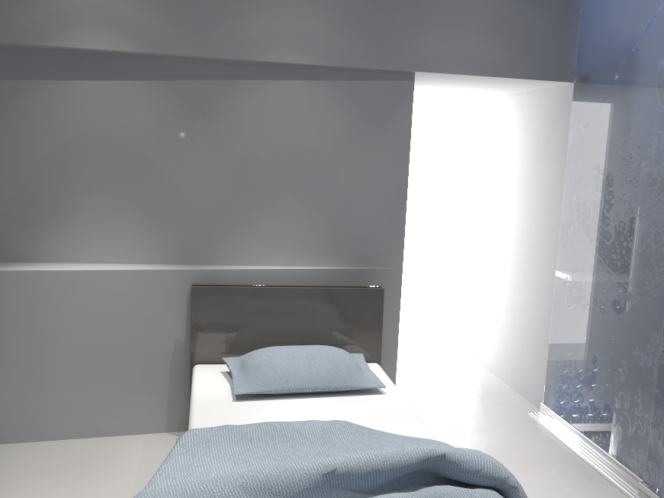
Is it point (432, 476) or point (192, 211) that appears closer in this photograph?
point (432, 476)

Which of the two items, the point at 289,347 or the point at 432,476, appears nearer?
the point at 432,476

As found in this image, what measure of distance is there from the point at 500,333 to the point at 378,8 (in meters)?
2.44

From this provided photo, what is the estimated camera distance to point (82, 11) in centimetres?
334

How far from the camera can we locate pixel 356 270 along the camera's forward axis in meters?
3.84

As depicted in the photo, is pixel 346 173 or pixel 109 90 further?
pixel 346 173

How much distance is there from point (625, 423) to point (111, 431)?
263 centimetres

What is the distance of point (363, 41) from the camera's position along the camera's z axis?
12.0 ft

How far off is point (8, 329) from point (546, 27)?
3.31m

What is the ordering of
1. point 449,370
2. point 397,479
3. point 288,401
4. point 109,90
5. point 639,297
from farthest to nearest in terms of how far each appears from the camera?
point 449,370, point 109,90, point 639,297, point 288,401, point 397,479

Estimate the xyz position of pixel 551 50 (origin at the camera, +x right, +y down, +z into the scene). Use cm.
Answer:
(124, -113, 387)

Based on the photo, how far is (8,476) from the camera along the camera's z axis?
3089 millimetres

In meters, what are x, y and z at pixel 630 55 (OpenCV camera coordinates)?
(1.48, -0.96, 3.39)

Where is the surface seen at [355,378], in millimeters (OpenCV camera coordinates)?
(111, 610, 3188)

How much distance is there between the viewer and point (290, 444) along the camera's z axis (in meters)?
2.50

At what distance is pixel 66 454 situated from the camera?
131 inches

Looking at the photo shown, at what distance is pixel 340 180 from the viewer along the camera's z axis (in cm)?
378

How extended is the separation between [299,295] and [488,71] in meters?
1.64

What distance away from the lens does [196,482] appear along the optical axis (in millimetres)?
2069

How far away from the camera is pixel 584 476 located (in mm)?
3379

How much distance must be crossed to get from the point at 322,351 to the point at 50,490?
54.1 inches

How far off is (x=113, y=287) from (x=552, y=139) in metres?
2.72

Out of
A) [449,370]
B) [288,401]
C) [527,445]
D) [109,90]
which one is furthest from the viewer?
[449,370]
